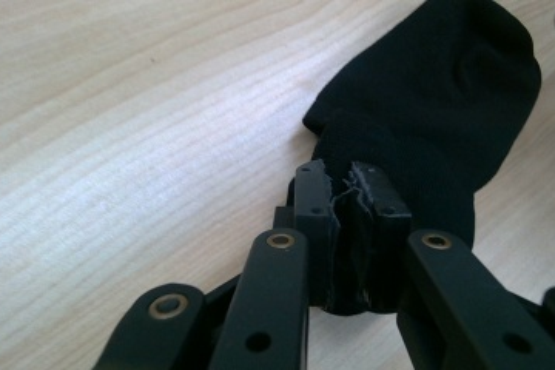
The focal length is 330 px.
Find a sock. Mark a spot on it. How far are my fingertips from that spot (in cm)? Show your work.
Where the fingertips would meet: pixel (334, 204), depth ≈ 11.2 cm
Sock: pixel (438, 99), depth ≈ 15.5 cm
Forward = object depth − fingertip depth = 15.5 − 11.2 = 4.3 cm
Right of the fingertips ≈ 5.3 cm
Down from the fingertips ≈ -4.6 cm
Distance = √(forward² + right² + down²) = √(4.3² + 5.3² + (-4.6)²) = 8.2 cm
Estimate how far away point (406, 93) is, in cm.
14.9
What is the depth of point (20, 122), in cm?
12.6
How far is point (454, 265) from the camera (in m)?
0.064
